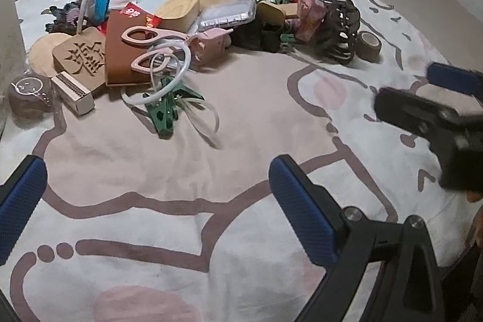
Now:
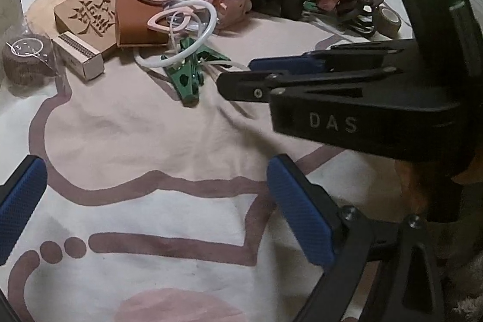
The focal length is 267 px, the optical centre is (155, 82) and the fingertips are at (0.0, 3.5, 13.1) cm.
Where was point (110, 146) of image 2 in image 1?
[98, 170]
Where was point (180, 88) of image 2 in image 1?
[157, 123]
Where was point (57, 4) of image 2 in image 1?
[55, 45]
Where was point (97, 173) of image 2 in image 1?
[86, 192]
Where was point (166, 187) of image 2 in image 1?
[140, 205]
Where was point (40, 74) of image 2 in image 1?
[40, 110]
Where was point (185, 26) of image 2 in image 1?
[165, 66]
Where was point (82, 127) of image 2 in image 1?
[75, 154]
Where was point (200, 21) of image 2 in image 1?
[178, 61]
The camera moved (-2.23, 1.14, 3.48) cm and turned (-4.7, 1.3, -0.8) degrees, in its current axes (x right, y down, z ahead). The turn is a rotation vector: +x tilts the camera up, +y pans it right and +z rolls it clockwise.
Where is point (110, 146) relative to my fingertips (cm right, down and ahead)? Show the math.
Same point in image 1: (98, 170)
Lens distortion: too large to triangulate
Estimated depth ≈ 16.7 cm
Right of the camera = (x - centre x) × depth / focal length = (110 - 155) × 16.7 / 267 = -2.8 cm
Down from the camera = (y - centre y) × depth / focal length = (146 - 82) × 16.7 / 267 = 4.0 cm
From the fingertips = (right, down, depth) - fingertips = (-2.8, 4.0, 16.7) - (0.0, 3.5, 13.1) = (-2.8, 0.5, 3.6) cm
Between the fingers? no
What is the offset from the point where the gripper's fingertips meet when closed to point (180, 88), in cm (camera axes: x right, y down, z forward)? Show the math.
Same point in image 1: (157, 123)
Lens distortion: small
Corrected for the turn = (157, 123) rotated by (4.7, -1.3, 0.8) degrees = (151, 101)
Disparity in x = 151 - 180 = -29 px
Pixels from centre = 151 - 155 = -4 px
Depth = (focal length × move right - pixels from centre × move ahead) / disparity = (267 × (-2.23) - (-4) × 3.48) / (-29) = (-595.41 - (-13.92)) / (-29) = -581.49 / (-29) = 20.1 cm
Right of the camera = (x - centre x) × depth / focal length = (180 - 155) × 20.1 / 267 = 1.9 cm
Down from the camera = (y - centre y) × depth / focal length = (88 - 82) × 20.1 / 267 = 0.5 cm
From the fingertips = (right, down, depth) - fingertips = (1.9, 0.5, 20.1) - (0.0, 3.5, 13.1) = (1.9, -3.0, 7.0) cm
Between the fingers? no
